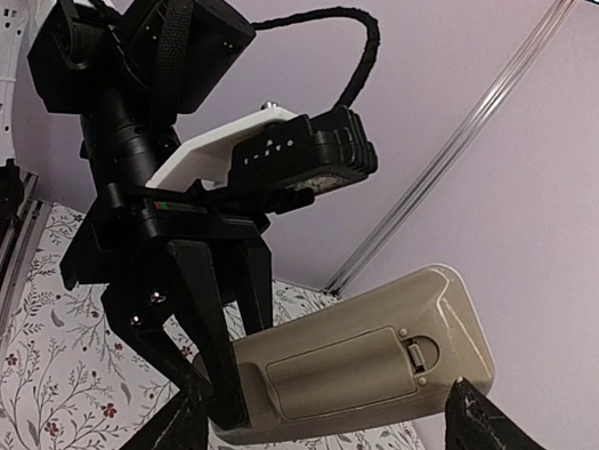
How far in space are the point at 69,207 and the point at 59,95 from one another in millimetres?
539

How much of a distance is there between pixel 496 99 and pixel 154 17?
803 mm

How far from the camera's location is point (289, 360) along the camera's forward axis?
0.138 metres

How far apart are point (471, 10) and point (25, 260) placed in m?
0.882

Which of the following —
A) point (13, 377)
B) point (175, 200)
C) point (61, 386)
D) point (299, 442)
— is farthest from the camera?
point (299, 442)

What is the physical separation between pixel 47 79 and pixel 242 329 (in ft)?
1.737

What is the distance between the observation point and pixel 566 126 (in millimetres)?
621

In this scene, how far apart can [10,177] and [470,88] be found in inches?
32.94

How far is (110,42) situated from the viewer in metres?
0.192

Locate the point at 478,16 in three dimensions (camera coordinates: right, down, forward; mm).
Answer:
(355, -414, 640)

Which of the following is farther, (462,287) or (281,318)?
(281,318)

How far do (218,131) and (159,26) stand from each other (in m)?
0.078

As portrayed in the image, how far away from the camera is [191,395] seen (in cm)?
8.9

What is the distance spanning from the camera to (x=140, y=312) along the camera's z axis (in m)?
0.160

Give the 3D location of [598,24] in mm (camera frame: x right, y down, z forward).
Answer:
(647, -428, 586)

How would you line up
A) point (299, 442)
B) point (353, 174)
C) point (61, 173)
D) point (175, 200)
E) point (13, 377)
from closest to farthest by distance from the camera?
1. point (353, 174)
2. point (175, 200)
3. point (13, 377)
4. point (299, 442)
5. point (61, 173)

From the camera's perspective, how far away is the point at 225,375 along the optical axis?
0.482 ft

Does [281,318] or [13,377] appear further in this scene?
[281,318]

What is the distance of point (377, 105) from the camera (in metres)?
0.712

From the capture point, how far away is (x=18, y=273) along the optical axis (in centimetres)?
43.6

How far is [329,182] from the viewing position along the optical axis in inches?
5.87

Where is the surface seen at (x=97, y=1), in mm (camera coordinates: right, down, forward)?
(-153, -162, 229)

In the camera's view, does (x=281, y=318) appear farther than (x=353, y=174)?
Yes
